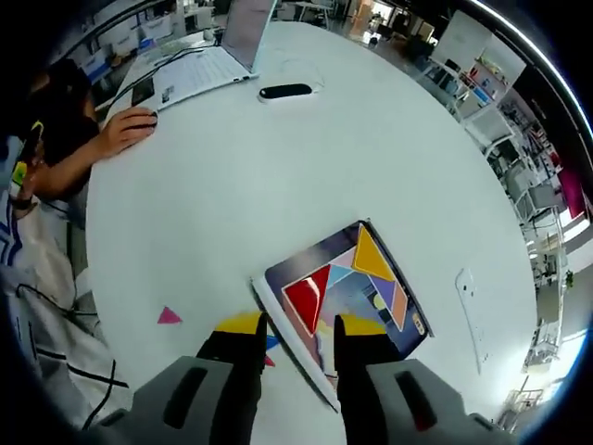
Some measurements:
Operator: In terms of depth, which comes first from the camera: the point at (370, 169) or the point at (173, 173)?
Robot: The point at (173, 173).
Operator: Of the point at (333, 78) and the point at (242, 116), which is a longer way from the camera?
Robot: The point at (333, 78).
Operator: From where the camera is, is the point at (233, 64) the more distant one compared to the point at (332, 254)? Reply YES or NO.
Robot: YES.
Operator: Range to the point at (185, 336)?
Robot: About 17.8 centimeters.
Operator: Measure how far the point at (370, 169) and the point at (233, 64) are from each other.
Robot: About 45.3 centimeters.
